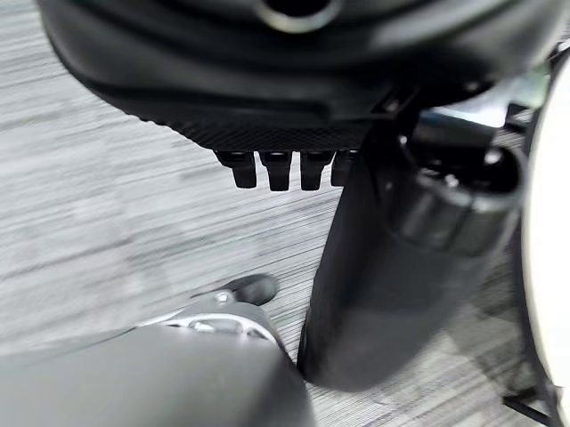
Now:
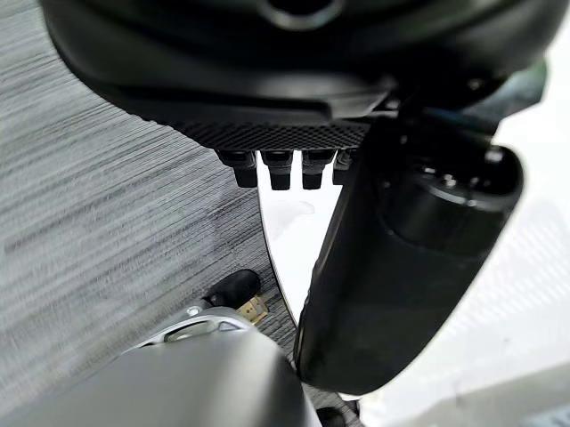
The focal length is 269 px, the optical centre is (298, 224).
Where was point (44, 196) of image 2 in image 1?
hidden
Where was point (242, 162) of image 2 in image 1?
on the gripper
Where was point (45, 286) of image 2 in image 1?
[206, 222]
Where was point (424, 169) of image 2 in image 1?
on the gripper
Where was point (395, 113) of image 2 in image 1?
on the gripper
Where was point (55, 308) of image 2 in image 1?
[211, 244]
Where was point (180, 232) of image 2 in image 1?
[320, 206]
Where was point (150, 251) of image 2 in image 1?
[293, 215]
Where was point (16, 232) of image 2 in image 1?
[190, 169]
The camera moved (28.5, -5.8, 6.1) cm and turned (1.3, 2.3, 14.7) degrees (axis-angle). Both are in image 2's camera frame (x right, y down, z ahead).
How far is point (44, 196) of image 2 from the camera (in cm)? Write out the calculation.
Same point in image 1: hidden, so can't triangulate
Estimated depth ≈ 57.0 cm
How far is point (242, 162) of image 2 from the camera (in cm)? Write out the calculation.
Same point in image 1: it moves with the camera, so can't triangulate
Estimated depth ≈ 12.1 cm
